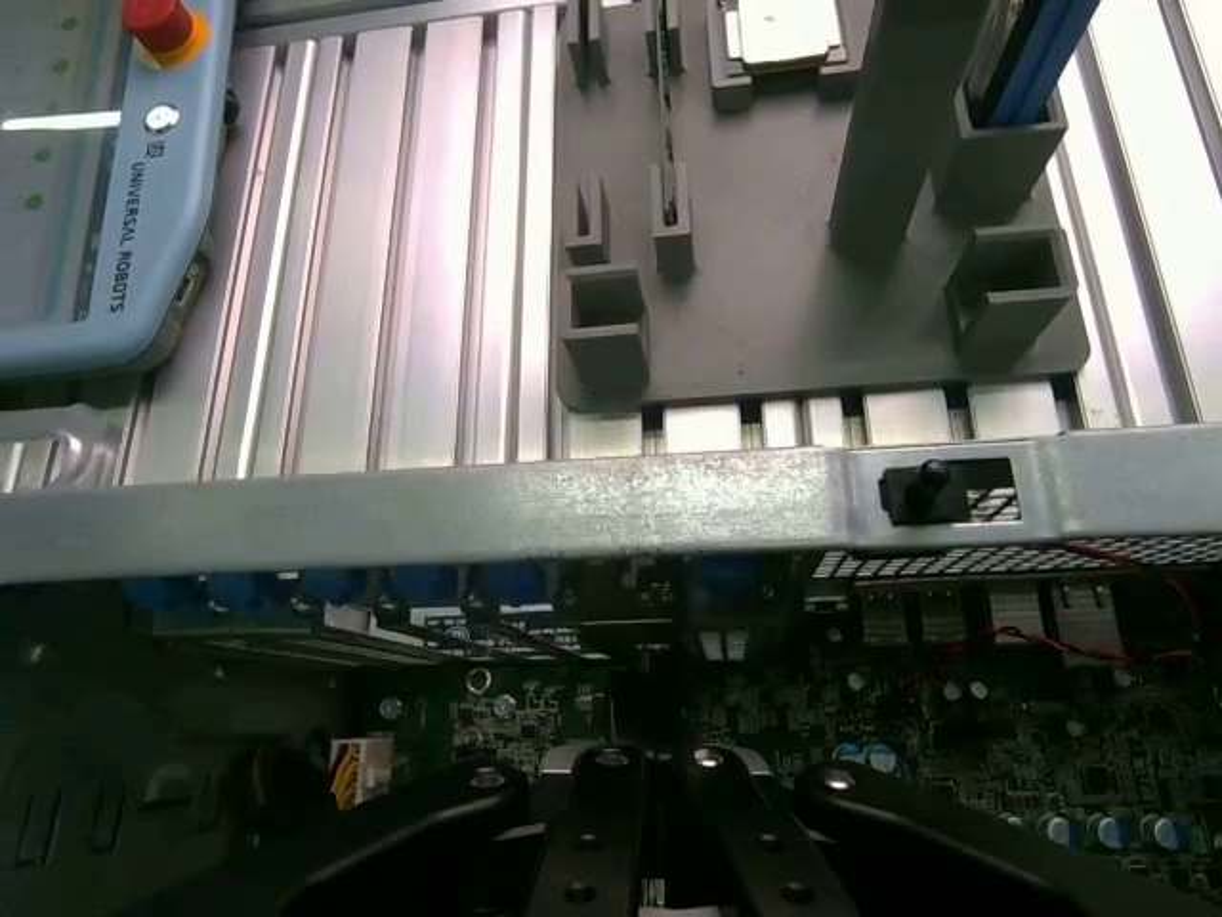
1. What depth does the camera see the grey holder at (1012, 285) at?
The grey holder at (1012, 285) sits about 27.9 cm away.
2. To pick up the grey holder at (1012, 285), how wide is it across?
Just about 4.7 cm.
